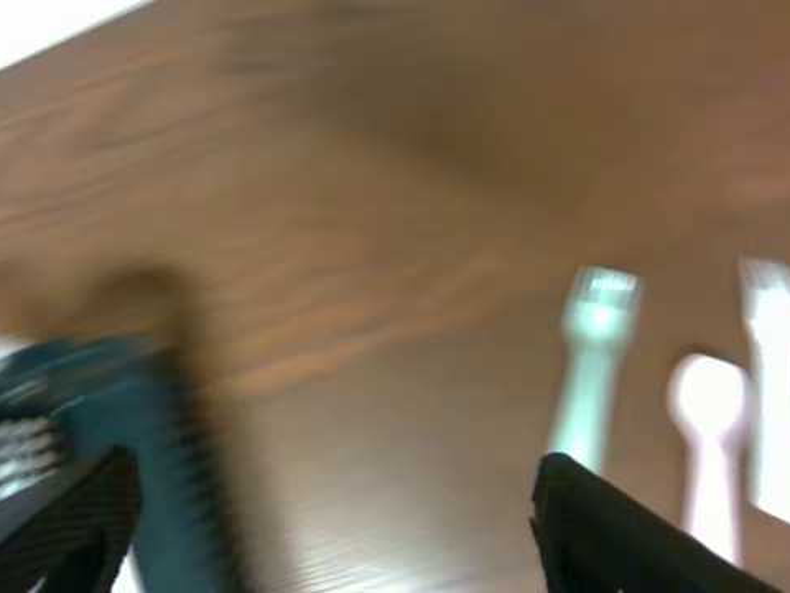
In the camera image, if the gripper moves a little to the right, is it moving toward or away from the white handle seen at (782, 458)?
Toward.

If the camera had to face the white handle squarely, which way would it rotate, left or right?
Right.

